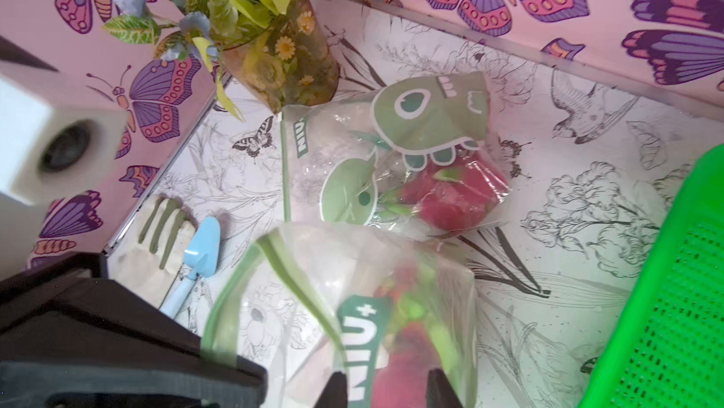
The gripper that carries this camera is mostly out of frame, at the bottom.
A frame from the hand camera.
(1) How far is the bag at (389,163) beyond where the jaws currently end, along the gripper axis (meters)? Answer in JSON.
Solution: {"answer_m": 0.275}
